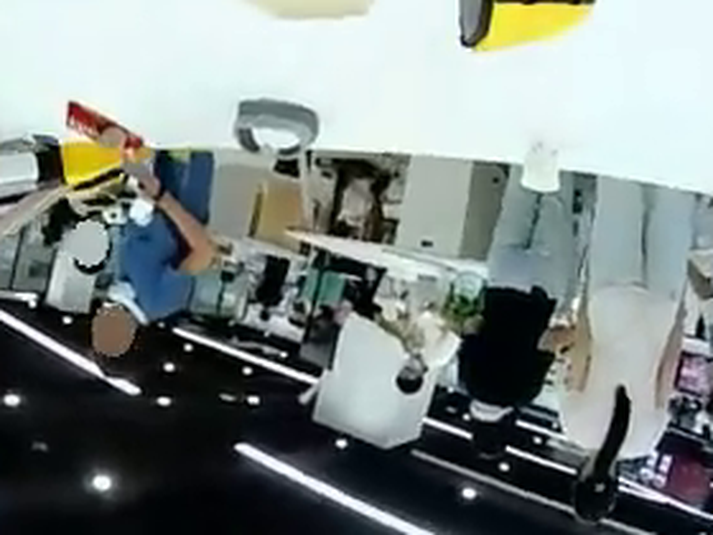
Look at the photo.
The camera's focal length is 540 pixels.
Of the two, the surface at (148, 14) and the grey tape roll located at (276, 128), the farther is the grey tape roll located at (276, 128).
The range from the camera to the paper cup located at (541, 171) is 0.9 metres.
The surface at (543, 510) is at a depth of 5.5 metres.
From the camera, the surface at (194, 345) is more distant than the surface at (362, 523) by 1.5 metres.
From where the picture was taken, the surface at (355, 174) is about 4.6 metres away.
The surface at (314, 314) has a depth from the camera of 4.5 metres.
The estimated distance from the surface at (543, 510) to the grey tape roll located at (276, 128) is 5.8 metres.
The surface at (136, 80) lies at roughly 1.0 metres from the camera.
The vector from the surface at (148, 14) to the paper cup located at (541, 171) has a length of 0.7 metres.
